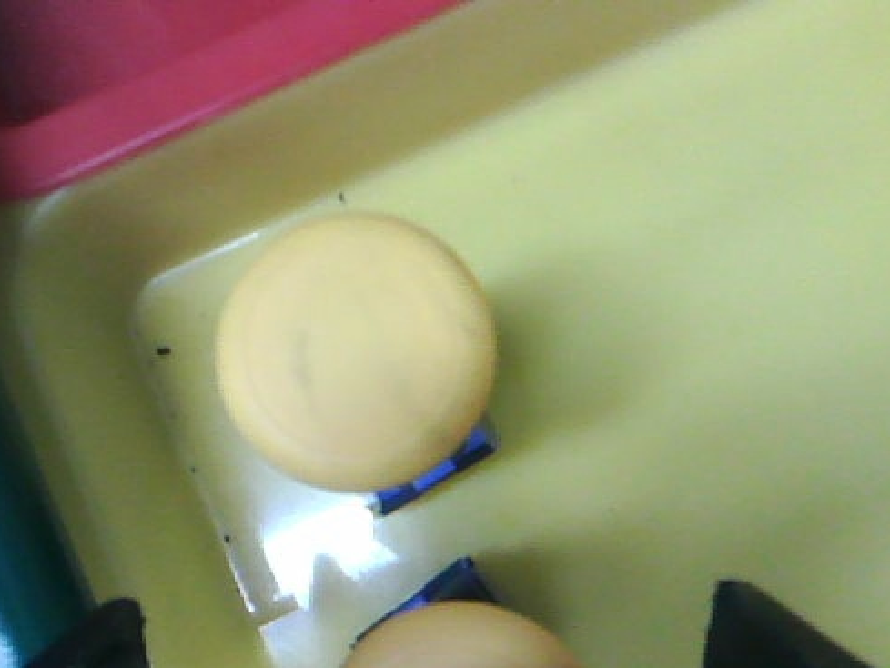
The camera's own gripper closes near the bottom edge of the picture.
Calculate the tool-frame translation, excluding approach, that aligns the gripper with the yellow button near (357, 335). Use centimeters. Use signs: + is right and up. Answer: -1.0, 4.0
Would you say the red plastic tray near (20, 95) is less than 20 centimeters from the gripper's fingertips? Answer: yes
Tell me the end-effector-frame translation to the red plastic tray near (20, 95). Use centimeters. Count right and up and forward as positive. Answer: -9.2, 6.8, 11.8
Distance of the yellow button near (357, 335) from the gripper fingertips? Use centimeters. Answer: 4.4
